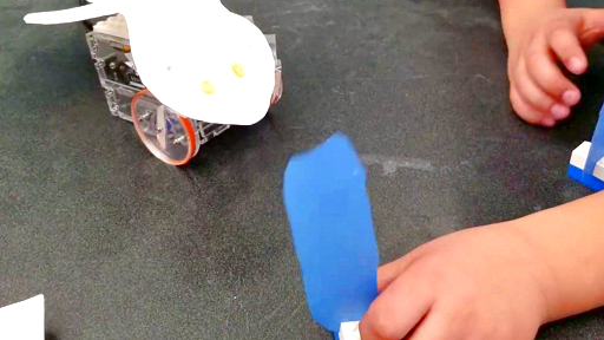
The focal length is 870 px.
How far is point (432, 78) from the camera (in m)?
0.699
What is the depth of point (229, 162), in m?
0.600
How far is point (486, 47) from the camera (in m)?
0.744
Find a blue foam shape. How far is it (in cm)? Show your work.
Pixel: (333, 230)
Edge pixels: (323, 143), (337, 329)
Size in pixels = √((337 − 323)² + (329 − 143)²) = 187 px
Physical size ≈ 9.0 cm
Distance from the camera = focal length × physical size / size in pixels = 870 × 9.0 / 187 = 41.9 cm
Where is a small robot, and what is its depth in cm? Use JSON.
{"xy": [172, 57], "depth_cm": 54.4}
